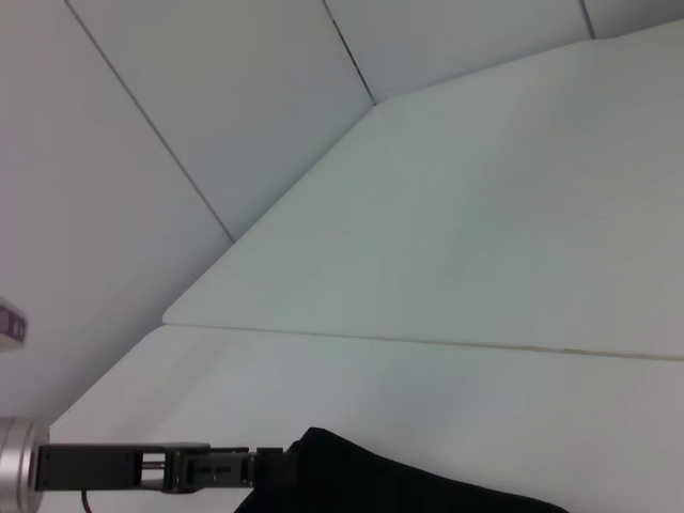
Input: Estimate depth: the spot at pixel 618,347. (in mm)
Output: 425 millimeters
Input: Determine whether the spot at pixel 0,481 or the spot at pixel 463,86 is closer to the camera.
Output: The spot at pixel 0,481
Input: Which of the two, the spot at pixel 250,387 or the spot at pixel 212,338, is further from the camera?
Output: The spot at pixel 212,338
